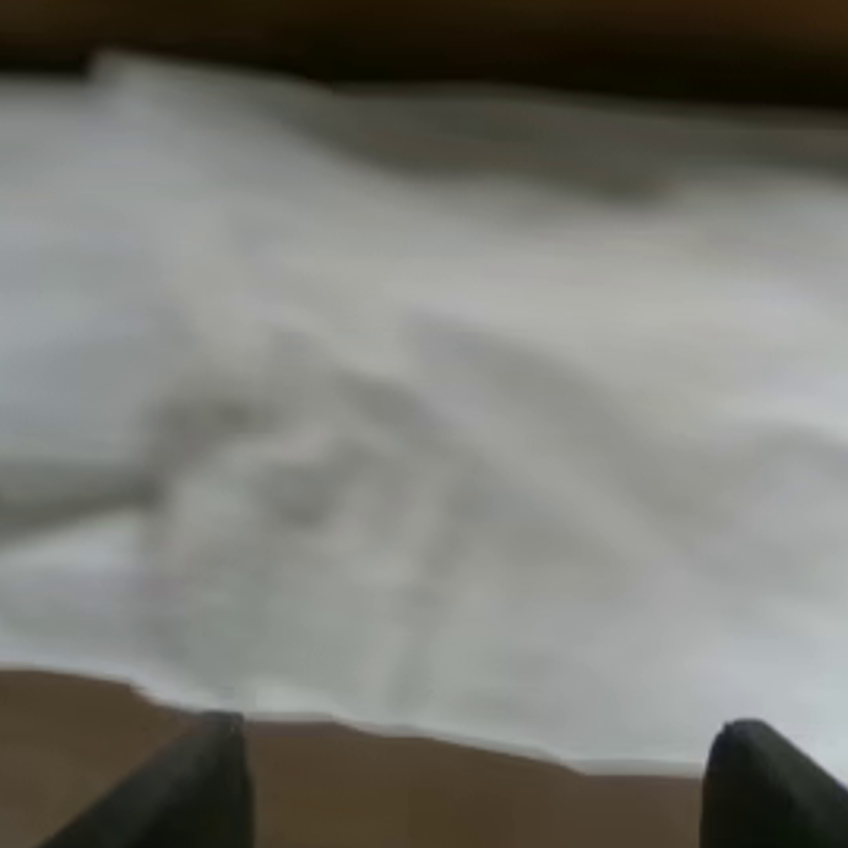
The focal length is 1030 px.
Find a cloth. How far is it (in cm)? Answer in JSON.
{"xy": [403, 412], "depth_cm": 24.3}
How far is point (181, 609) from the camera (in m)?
0.264
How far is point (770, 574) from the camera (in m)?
0.219
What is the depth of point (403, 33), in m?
0.223
